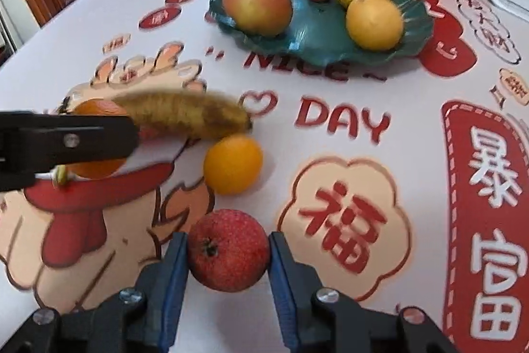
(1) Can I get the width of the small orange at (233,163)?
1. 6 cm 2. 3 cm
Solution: 2. 3 cm
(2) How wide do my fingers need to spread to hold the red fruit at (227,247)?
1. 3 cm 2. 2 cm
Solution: 1. 3 cm
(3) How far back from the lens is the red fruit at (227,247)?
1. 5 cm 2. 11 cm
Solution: 2. 11 cm
